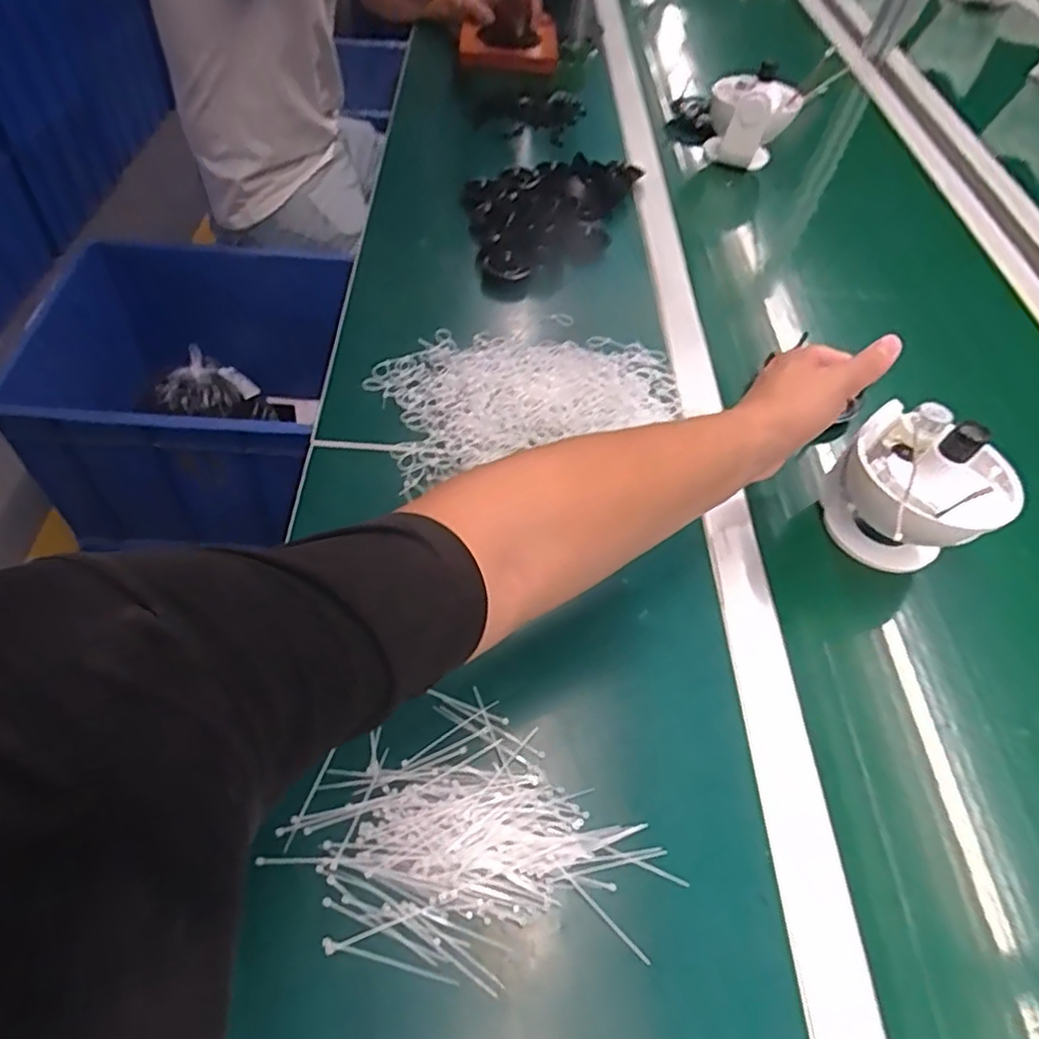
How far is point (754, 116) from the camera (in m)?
0.88
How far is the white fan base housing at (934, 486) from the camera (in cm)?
52.3
